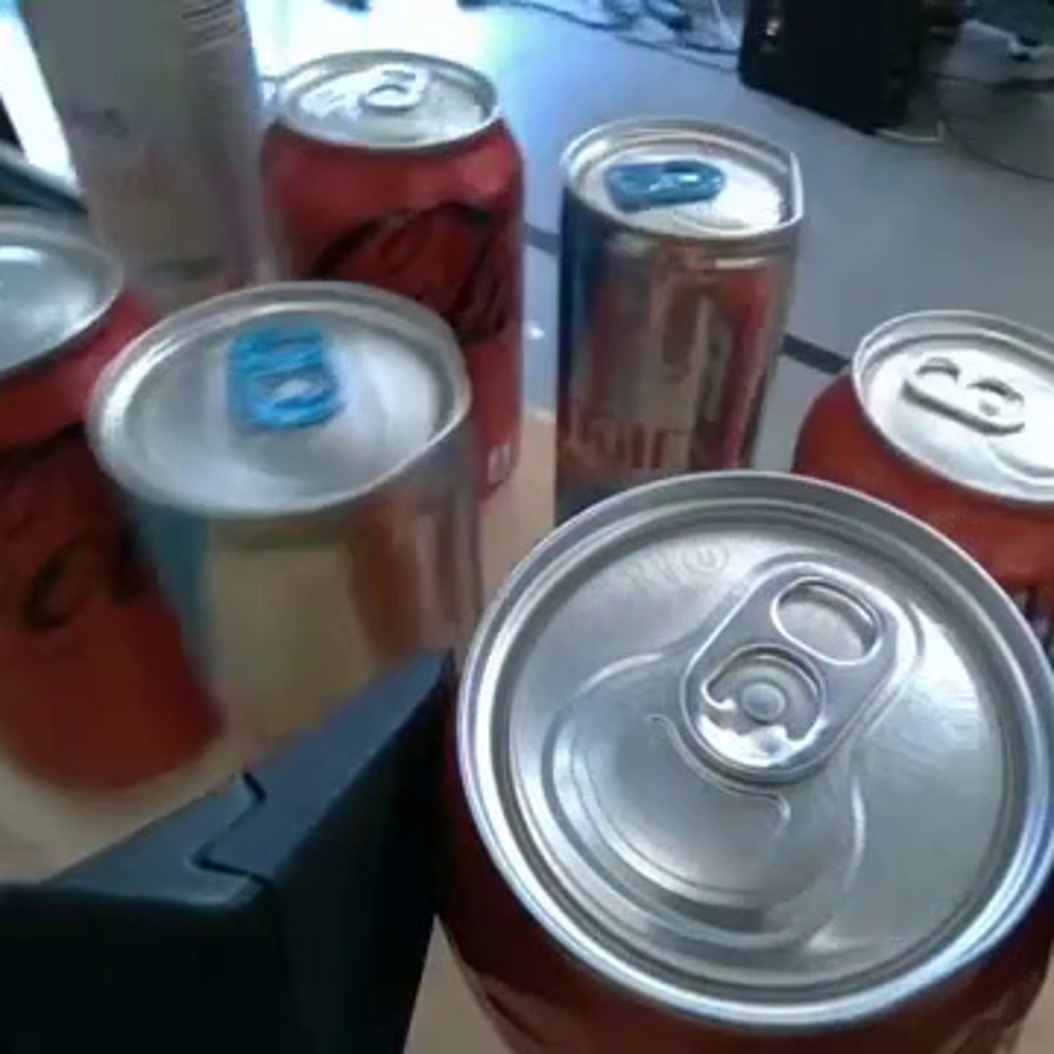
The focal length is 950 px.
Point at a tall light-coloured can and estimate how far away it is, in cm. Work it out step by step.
Location: (282, 440)
Endpoints: (155, 561), (467, 412)
Span in the image = sqrt((467 - 155)^2 + (561 - 412)^2) = 346 px
Physical span ≈ 4.8 cm
Distance = focal length * physical span / span in the image = 950 * 4.8 / 346 = 13.2 cm
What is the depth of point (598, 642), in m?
0.090
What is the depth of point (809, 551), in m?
0.097
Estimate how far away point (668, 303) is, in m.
0.189
